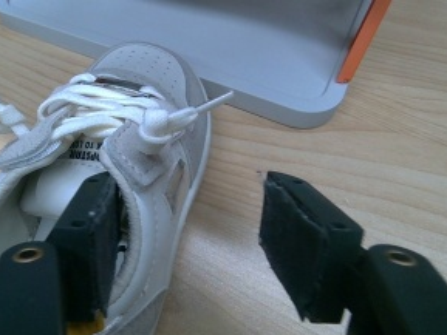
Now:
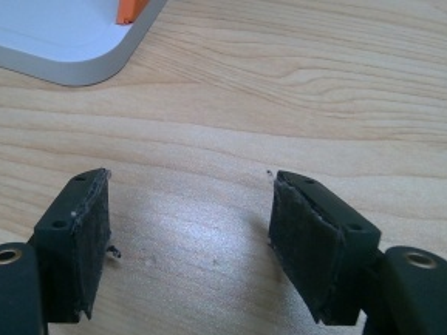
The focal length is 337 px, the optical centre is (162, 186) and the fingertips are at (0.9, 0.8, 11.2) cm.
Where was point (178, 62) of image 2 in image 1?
[377, 114]
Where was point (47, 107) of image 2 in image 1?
[281, 143]
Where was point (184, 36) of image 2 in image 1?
[378, 91]
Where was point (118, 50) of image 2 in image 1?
[339, 103]
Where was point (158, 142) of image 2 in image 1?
[376, 179]
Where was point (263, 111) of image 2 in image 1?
out of view
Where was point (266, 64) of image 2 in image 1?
out of view
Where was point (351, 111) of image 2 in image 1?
out of view
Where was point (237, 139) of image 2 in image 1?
[439, 182]
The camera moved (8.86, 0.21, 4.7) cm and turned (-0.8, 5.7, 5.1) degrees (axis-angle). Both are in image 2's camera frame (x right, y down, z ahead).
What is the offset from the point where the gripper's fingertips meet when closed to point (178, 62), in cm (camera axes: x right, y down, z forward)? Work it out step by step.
Same point in image 1: (377, 114)
Lens distortion: small
Corrected for the turn = (377, 114) rotated by (0.8, -5.7, -5.1) degrees = (326, 97)
Shift in x = 326 - 178 = 148 px
Pixels from centre = 326 - 162 = 164 px
Depth = (focal length * move right - pixels from centre * move ahead) / shift = (337 * 8.86 - 164 * 4.7) / 148 = (2985.82 - 770.8) / 148 = 2215.02 / 148 = 15.0 cm
Right of the camera = (x - centre x) * depth / focal length = (178 - 162) * 15.0 / 337 = 0.7 cm
Down from the camera = (y - centre y) * depth / focal length = (62 - 186) * 15.0 / 337 = -5.5 cm
From the fingertips = (right, down, depth) - fingertips = (0.7, -5.5, 15.0) - (0.9, 0.8, 11.2) = (-0.2, -6.3, 3.8) cm
If I closed now, would that point be between the fingertips? no
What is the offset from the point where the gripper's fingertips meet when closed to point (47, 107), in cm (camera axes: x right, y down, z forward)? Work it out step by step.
Same point in image 1: (281, 143)
Lens distortion: small
Corrected for the turn = (281, 143) rotated by (0.8, -5.7, -5.1) degrees = (240, 131)
Shift in x = 240 - 47 = 193 px
Pixels from centre = 240 - 162 = 78 px
Depth = (focal length * move right - pixels from centre * move ahead) / shift = (337 * 8.86 - 78 * 4.7) / 193 = (2985.82 - 366.6) / 193 = 2619.22 / 193 = 13.6 cm
Right of the camera = (x - centre x) * depth / focal length = (47 - 162) * 13.6 / 337 = -4.6 cm
Down from the camera = (y - centre y) * depth / focal length = (107 - 186) * 13.6 / 337 = -3.2 cm
From the fingertips = (right, down, depth) - fingertips = (-4.6, -3.2, 13.6) - (0.9, 0.8, 11.2) = (-5.5, -4.0, 2.4) cm
If I closed now, would that point be between the fingertips? no
